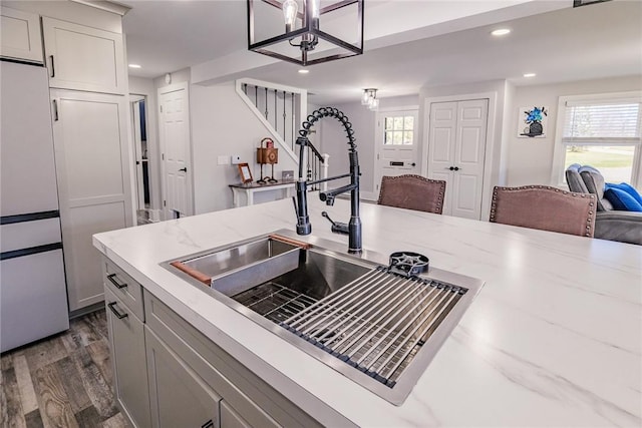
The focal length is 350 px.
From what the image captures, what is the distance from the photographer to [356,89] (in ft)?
20.8

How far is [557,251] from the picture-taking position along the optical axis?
137 centimetres

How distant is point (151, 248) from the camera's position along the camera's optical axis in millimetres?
1398

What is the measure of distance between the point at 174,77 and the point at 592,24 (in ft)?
15.8

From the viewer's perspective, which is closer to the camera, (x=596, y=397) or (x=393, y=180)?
(x=596, y=397)

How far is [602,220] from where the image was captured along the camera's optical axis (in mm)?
3469

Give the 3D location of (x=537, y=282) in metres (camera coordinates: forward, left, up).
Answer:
(1.08, -0.67, -0.21)

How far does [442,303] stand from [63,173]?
2.78m

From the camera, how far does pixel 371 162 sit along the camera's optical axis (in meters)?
8.15

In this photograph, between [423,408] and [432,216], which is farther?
[432,216]

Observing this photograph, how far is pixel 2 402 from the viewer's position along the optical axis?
1.83 metres

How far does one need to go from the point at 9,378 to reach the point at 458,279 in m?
2.52

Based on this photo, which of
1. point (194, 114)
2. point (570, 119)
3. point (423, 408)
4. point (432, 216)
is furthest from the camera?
point (570, 119)

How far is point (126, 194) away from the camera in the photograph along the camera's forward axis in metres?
2.90

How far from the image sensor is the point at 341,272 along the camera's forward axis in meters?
1.31

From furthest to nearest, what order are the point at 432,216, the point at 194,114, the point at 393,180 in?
the point at 194,114, the point at 393,180, the point at 432,216

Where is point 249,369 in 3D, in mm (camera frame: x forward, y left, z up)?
(752, 155, -335)

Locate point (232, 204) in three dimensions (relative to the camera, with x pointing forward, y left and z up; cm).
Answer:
(516, 131, 13)

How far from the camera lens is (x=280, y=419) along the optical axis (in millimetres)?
705

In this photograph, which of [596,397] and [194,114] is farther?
[194,114]

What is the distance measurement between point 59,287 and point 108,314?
1119 mm

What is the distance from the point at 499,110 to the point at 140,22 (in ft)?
16.2

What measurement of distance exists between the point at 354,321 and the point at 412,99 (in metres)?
7.13
